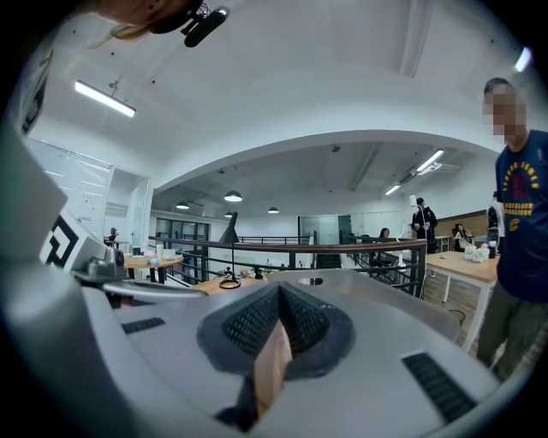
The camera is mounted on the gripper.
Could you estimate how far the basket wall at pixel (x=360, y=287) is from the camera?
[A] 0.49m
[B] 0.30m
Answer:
B
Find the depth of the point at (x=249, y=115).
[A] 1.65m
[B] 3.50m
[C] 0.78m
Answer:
A
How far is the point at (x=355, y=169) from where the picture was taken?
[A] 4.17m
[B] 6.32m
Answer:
A
